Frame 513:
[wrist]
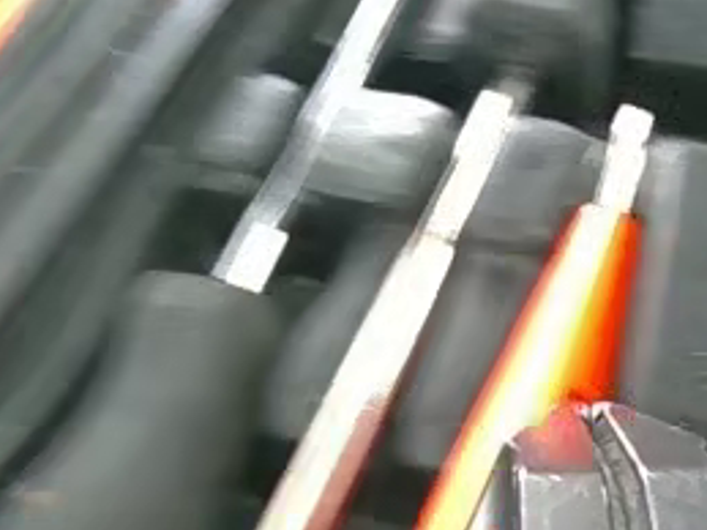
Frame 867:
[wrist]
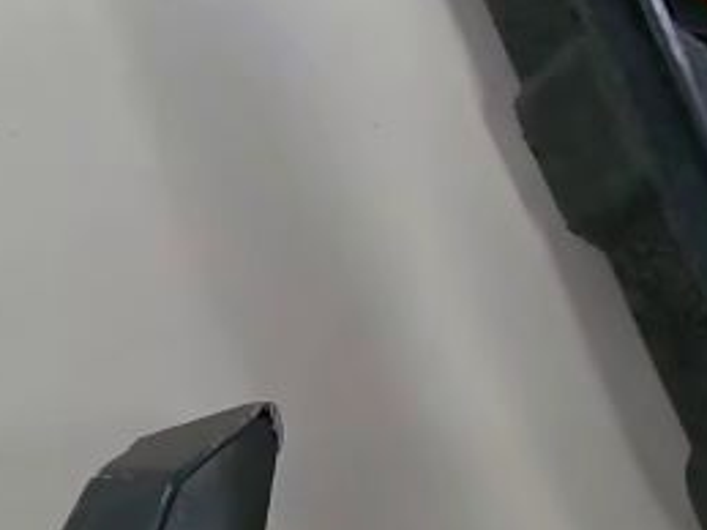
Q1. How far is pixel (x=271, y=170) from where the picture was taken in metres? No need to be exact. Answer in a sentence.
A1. Pixel (x=271, y=170) has a depth from the camera of 0.12 metres.

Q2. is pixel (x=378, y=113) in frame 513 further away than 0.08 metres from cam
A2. Yes.

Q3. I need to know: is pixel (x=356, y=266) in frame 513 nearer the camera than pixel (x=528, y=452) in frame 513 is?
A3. No.

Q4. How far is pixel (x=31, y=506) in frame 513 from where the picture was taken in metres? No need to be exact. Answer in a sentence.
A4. Pixel (x=31, y=506) in frame 513 sits 0.10 metres from the camera.

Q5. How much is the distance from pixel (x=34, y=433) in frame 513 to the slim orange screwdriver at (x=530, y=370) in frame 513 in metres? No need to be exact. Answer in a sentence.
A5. A straight line from pixel (x=34, y=433) in frame 513 to the slim orange screwdriver at (x=530, y=370) in frame 513 would be 0.05 metres long.

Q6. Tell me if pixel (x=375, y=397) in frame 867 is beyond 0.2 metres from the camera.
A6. No.

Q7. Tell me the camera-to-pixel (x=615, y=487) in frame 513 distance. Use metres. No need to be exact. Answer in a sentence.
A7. The distance between the lens and pixel (x=615, y=487) in frame 513 is 0.07 metres.

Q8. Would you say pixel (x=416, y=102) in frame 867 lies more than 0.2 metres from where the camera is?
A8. No.

